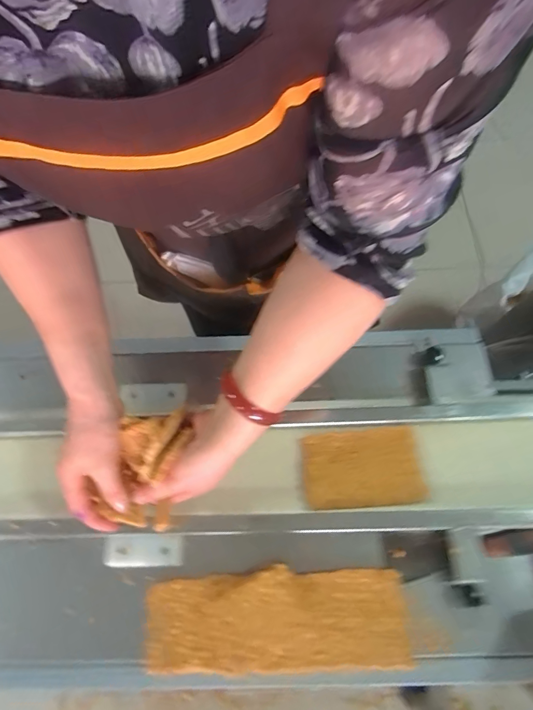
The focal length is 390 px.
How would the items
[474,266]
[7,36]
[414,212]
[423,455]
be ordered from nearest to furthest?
[7,36] → [414,212] → [423,455] → [474,266]

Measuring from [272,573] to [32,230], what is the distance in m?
0.41

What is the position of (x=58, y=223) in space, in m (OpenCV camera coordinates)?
(-0.195, -0.124, 0.364)

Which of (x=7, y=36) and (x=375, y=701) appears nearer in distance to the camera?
(x=7, y=36)

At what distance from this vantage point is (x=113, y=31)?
0.17m

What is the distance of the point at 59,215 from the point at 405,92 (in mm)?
321

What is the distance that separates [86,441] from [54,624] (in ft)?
0.74

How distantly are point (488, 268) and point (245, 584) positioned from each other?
133.4 cm

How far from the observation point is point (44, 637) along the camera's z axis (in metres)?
0.42

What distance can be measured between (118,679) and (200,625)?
0.11 metres

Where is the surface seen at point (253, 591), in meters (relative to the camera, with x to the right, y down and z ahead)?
(-0.014, 0.242, 0.397)

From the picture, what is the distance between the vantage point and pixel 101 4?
156 mm

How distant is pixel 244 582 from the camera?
0.40 m

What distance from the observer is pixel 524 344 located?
731 millimetres

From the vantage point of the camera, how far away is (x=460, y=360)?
49.2 cm

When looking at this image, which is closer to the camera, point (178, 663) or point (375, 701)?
point (178, 663)

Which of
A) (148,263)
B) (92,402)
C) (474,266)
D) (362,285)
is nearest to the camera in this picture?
(362,285)

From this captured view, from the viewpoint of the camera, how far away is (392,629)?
15.39 inches

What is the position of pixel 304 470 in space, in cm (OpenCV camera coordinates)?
(4.5, 13.7, 46.1)

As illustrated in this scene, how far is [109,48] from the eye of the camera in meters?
0.17

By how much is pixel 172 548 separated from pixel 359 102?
44.4cm

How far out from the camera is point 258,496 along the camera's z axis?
452 millimetres

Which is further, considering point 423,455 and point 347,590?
point 423,455
